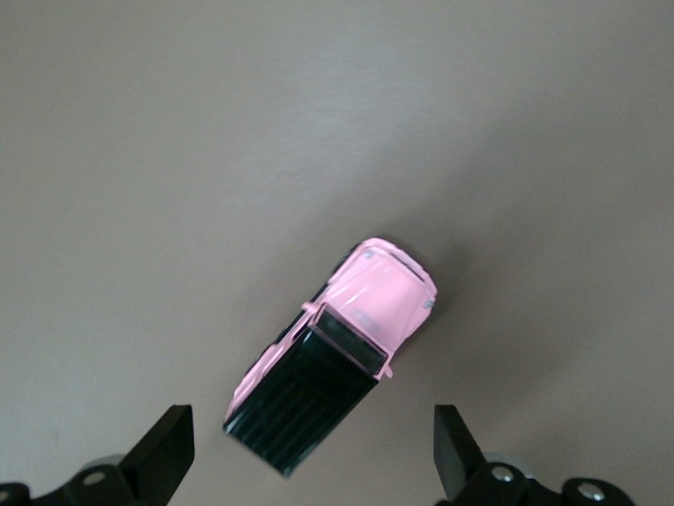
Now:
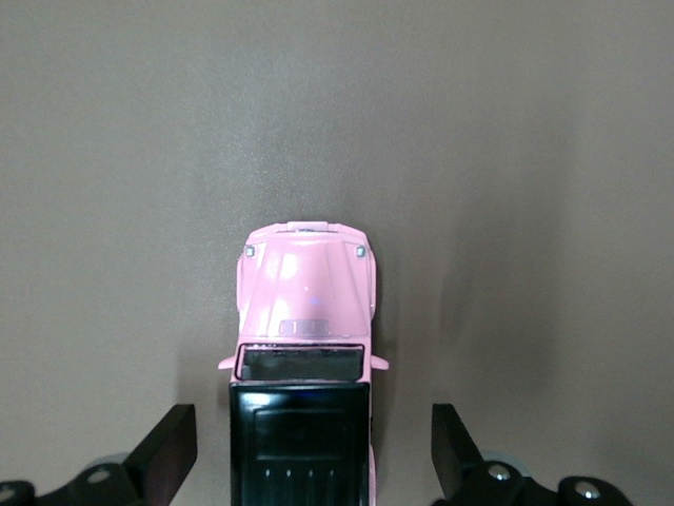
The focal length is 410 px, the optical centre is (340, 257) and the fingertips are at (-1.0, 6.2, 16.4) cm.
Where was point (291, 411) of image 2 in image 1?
[328, 362]
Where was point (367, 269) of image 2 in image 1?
[422, 316]
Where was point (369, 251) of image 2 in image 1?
[431, 307]
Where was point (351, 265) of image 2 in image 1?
[416, 306]
